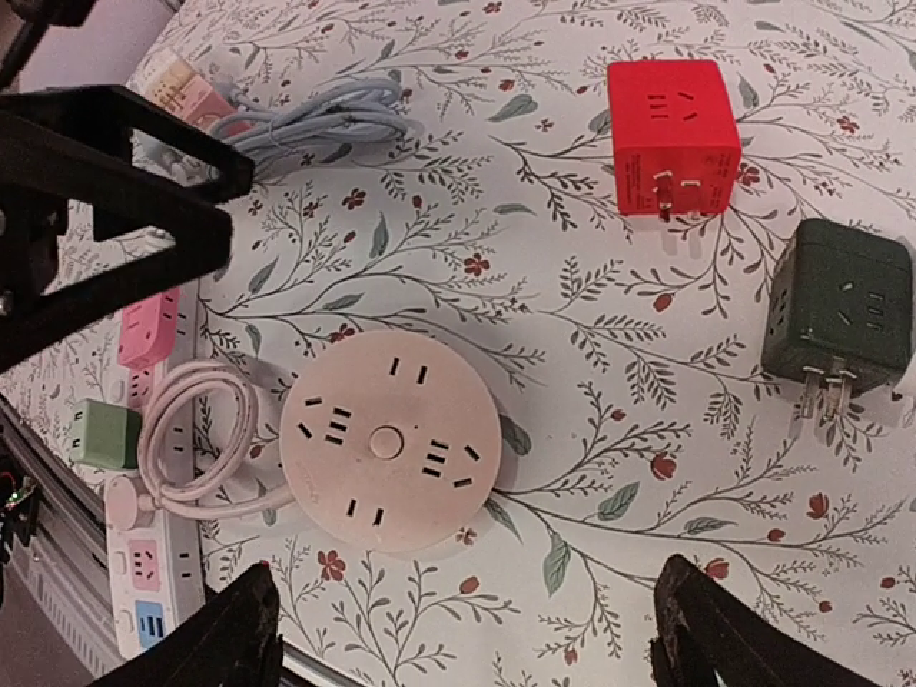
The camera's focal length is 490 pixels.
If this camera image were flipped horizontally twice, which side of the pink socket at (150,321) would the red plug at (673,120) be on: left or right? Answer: right
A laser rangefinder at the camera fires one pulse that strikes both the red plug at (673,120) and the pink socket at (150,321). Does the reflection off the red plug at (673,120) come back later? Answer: no
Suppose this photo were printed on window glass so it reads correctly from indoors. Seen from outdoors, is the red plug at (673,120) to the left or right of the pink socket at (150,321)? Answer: left
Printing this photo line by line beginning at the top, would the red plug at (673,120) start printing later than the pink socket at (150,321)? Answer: no
